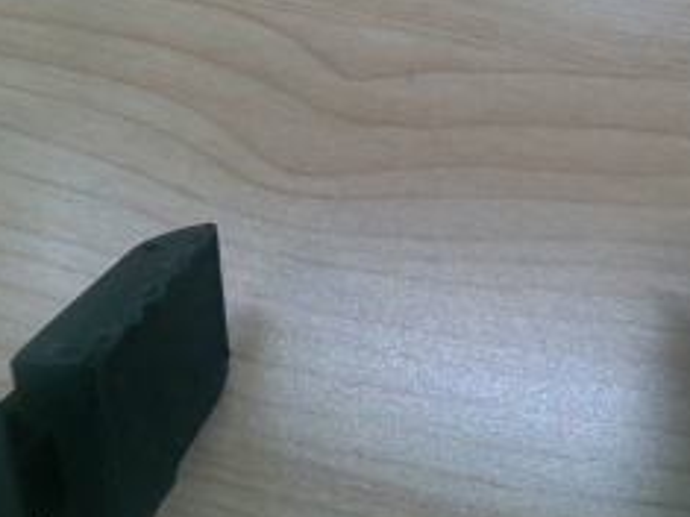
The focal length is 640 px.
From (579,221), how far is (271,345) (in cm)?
5.8

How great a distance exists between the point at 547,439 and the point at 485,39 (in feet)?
0.270

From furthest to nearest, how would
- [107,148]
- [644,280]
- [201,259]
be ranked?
[107,148], [644,280], [201,259]

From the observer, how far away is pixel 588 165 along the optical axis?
0.116 m

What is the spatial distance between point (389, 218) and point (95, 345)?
0.061 meters

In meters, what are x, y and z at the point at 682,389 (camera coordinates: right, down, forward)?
(0.053, 0.021, 0.097)

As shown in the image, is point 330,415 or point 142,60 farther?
point 142,60

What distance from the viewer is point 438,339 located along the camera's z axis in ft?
0.343

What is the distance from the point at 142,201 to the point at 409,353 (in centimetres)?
5.7

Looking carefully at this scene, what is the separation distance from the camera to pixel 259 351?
0.107 metres

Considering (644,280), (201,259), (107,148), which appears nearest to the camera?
(201,259)

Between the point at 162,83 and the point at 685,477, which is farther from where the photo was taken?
the point at 162,83

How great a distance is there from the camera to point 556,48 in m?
0.129

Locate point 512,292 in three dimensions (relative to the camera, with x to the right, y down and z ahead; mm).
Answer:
(29, 6, 107)

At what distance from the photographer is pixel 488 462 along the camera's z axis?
0.095m

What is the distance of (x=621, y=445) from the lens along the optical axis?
0.094 metres

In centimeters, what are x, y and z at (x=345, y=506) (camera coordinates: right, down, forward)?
(0.0, 3.6, 9.5)

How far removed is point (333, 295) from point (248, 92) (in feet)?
0.159

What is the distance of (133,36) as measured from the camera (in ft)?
0.462

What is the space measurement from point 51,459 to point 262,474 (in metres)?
0.039

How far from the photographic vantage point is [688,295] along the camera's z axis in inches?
4.05

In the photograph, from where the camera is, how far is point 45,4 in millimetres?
148

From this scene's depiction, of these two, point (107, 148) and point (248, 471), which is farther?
point (107, 148)
